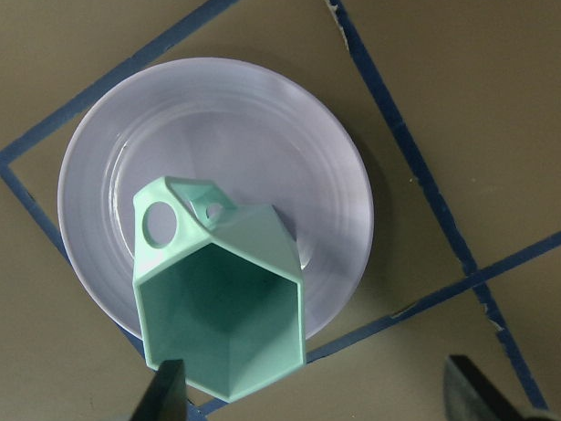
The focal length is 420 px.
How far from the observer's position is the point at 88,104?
0.275 meters

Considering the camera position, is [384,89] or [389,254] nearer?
[384,89]

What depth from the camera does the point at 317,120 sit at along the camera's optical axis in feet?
0.831

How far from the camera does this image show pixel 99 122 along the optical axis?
25.9cm

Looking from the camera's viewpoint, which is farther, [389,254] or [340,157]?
[389,254]

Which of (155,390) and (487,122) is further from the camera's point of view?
(487,122)

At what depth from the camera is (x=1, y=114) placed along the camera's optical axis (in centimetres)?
27.9

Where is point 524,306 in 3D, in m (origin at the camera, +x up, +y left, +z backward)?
(-0.068, -0.172, -0.299)

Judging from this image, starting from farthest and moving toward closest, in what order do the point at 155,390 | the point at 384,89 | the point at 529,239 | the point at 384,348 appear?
the point at 384,348 → the point at 529,239 → the point at 384,89 → the point at 155,390

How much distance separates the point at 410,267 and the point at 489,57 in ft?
0.462

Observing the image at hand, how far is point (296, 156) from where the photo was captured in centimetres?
27.1

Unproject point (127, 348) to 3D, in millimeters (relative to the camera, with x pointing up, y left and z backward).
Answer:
(-107, 119, -326)

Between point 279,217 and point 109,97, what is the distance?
0.128m

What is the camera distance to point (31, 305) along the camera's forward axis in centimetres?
31.9

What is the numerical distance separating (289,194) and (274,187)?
0.037ft

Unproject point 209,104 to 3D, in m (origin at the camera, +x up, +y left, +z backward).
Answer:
(0.066, 0.044, -0.262)

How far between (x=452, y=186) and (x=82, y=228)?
0.245m

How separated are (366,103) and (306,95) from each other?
1.64 inches

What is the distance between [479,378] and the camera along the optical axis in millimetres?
125

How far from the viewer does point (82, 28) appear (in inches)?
10.31

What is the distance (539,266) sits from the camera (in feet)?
0.950

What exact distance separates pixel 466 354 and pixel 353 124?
0.190 metres

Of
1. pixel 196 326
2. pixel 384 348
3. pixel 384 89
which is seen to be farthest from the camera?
pixel 384 348
